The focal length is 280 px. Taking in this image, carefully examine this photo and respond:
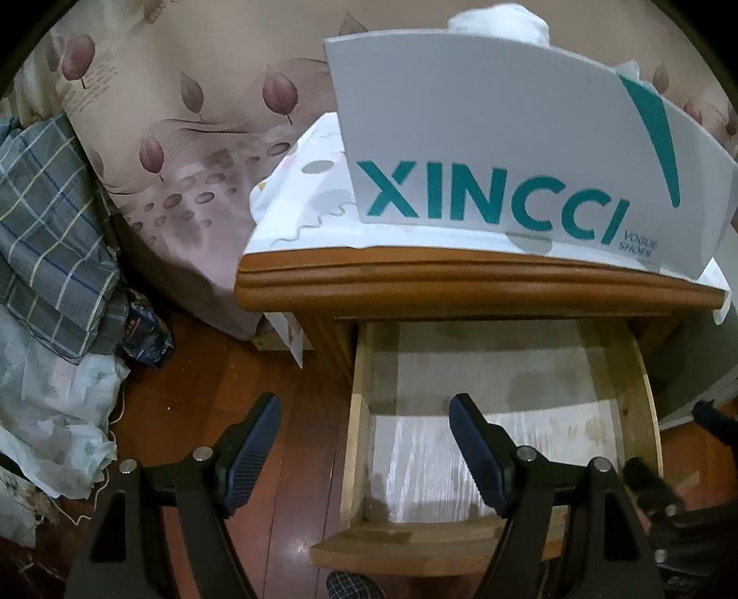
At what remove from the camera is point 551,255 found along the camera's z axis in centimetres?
13.6

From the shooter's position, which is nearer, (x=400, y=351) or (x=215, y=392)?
(x=400, y=351)

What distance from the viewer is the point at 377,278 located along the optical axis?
154 mm

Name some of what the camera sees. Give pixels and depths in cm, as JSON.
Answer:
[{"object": "white XINCCI shoe box", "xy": [508, 152], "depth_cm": 11.2}]

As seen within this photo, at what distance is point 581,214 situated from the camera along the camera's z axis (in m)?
0.119

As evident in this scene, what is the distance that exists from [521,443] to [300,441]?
1.542ft

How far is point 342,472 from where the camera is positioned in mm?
533

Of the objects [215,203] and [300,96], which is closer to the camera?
[300,96]

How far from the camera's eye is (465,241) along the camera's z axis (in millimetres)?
150

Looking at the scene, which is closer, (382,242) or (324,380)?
(382,242)

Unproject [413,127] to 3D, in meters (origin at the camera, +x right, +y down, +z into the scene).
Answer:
(0.024, -0.094, 0.117)

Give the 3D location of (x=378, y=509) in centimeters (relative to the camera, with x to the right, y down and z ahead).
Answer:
(1.5, 20.8, 25.5)

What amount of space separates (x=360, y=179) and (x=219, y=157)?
437 millimetres

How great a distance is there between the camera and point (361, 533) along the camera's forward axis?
19.3 centimetres

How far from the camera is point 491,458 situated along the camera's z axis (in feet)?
0.234

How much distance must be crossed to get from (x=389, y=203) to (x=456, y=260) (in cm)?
5.1

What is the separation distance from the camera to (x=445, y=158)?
4.96 inches

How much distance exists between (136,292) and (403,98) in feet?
3.125
